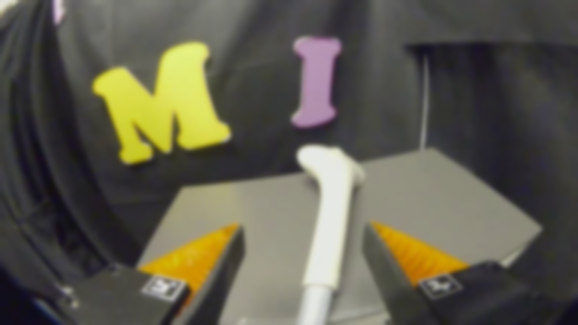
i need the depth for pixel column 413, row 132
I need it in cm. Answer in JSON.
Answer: {"estimate_cm": 67.2}
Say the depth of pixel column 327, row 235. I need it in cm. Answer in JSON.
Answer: {"estimate_cm": 20.9}
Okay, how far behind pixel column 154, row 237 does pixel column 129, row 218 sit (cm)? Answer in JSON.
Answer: {"estimate_cm": 38.3}
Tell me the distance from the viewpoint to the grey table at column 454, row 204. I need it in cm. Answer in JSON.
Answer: {"estimate_cm": 26.2}
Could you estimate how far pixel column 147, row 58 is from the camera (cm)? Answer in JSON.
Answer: {"estimate_cm": 46.7}
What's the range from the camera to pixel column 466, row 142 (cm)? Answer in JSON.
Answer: {"estimate_cm": 50.0}
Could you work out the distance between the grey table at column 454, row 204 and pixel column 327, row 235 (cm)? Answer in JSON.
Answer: {"estimate_cm": 19.6}
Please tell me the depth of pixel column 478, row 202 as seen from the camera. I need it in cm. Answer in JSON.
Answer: {"estimate_cm": 24.7}
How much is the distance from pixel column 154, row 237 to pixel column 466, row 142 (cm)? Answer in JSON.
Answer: {"estimate_cm": 72.9}
